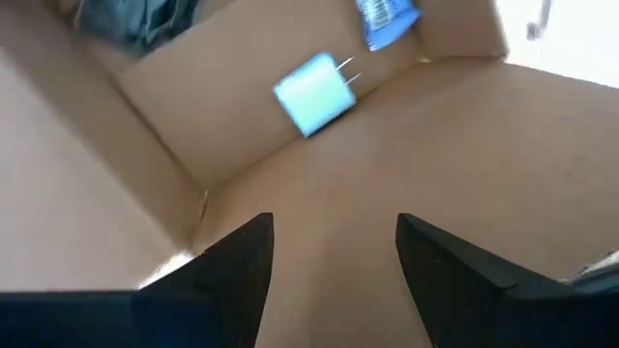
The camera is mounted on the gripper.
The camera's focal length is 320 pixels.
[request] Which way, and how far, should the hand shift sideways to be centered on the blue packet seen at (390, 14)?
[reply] 4.9cm to the right
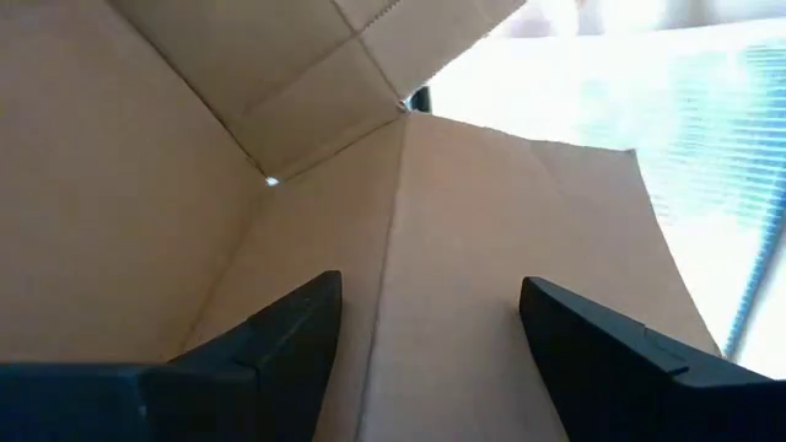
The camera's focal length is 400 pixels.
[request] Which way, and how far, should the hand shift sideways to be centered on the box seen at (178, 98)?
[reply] 10.3cm to the left
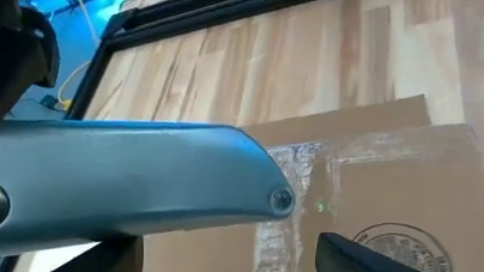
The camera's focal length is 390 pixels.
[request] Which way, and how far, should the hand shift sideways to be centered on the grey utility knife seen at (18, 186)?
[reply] 4.8cm to the left
